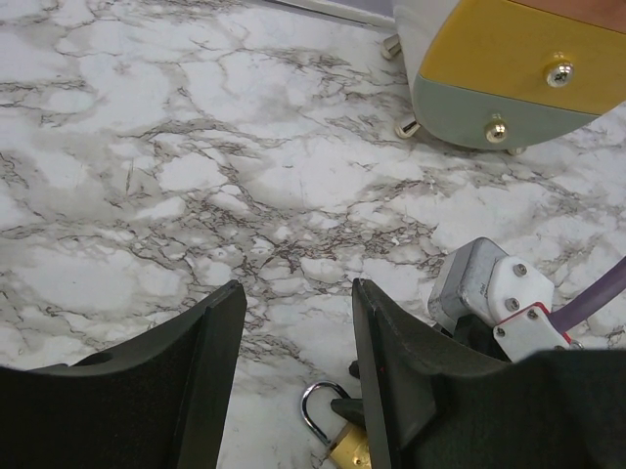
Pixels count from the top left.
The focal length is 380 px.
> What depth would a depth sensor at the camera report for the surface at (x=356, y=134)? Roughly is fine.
Around 42 cm.
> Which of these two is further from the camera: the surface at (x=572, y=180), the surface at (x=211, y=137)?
The surface at (x=572, y=180) is deeper.
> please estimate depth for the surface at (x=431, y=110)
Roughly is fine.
I'd estimate 37 cm.
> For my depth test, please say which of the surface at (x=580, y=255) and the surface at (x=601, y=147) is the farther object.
The surface at (x=601, y=147) is more distant.
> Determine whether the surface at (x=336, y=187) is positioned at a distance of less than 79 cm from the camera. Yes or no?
yes
